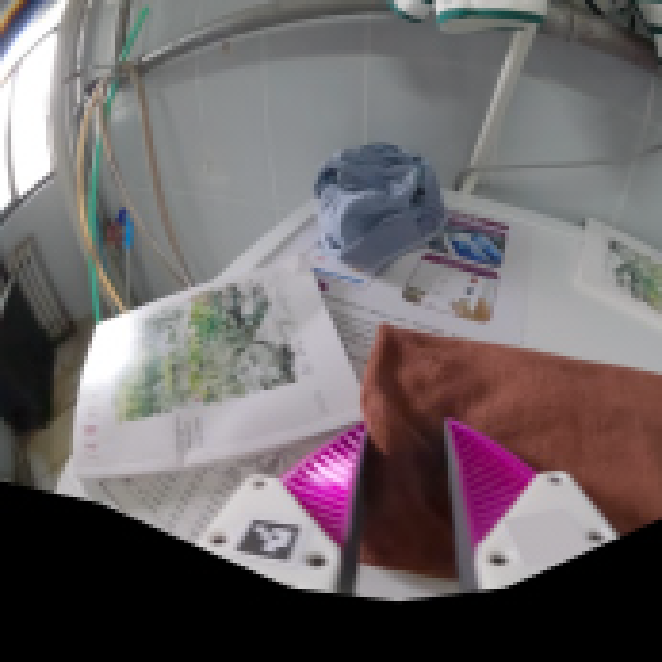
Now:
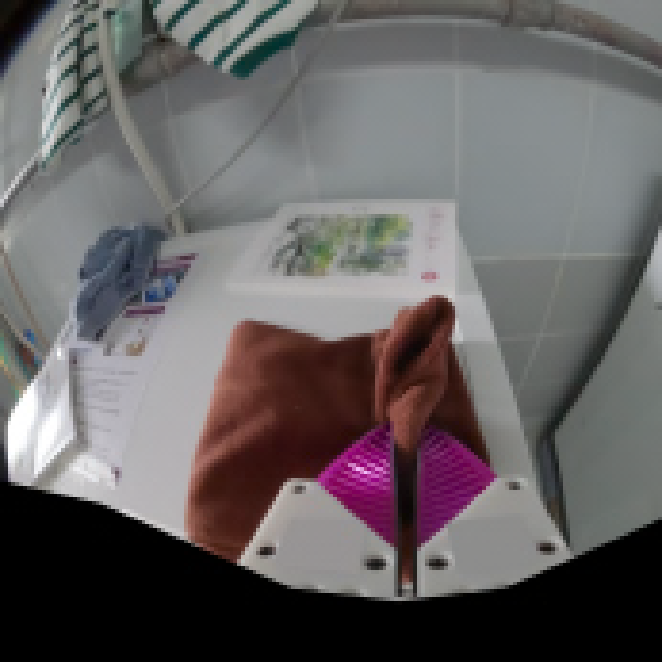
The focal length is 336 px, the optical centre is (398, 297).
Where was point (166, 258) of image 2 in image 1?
[461, 212]
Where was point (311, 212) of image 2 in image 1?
[622, 240]
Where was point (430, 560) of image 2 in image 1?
on the gripper
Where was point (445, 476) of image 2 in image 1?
on the gripper
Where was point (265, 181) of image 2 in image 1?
[581, 188]
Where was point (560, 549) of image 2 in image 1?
on the gripper
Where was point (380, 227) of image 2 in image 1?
out of view
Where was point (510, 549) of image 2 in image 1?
on the gripper
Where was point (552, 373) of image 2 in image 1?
out of view
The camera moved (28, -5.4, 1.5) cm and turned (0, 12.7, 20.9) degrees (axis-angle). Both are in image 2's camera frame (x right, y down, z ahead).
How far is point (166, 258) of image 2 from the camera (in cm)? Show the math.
Match in image 1: (461, 212)
Lens distortion: too large to triangulate
Depth by eye ≈ 39.5 cm
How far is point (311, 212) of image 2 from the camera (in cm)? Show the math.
Match in image 1: (622, 240)
Lens distortion: too large to triangulate
Depth by eye ≈ 41.4 cm
